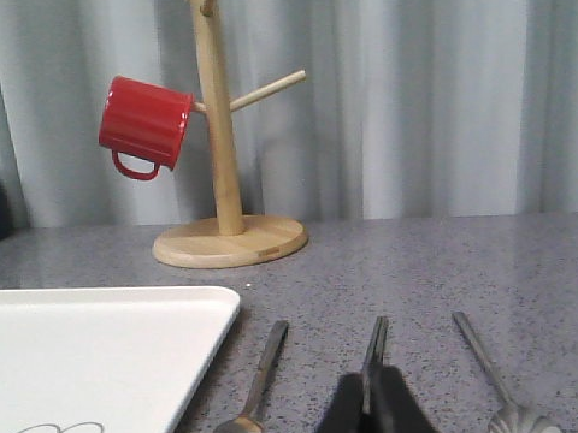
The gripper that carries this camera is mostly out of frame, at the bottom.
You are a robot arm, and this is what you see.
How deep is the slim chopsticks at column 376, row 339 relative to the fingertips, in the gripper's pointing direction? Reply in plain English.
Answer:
Approx. 0.24 meters.
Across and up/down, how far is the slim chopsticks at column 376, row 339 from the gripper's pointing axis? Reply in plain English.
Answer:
Move 0.01 meters right and 0.12 meters down.
